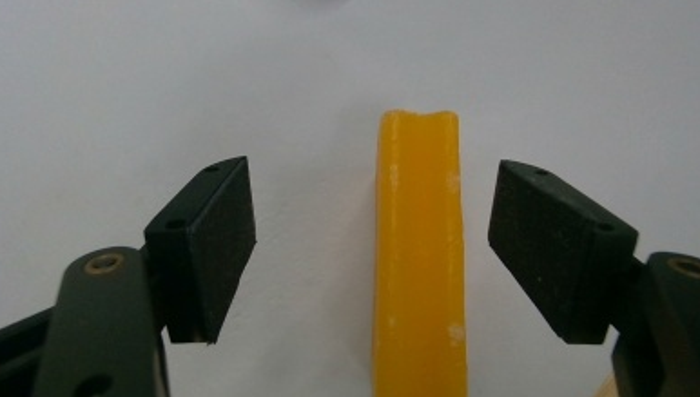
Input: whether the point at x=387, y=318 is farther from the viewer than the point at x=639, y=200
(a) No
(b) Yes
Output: a
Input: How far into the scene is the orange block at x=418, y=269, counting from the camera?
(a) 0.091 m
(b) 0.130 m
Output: b
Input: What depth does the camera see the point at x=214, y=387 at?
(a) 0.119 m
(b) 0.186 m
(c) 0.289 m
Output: b
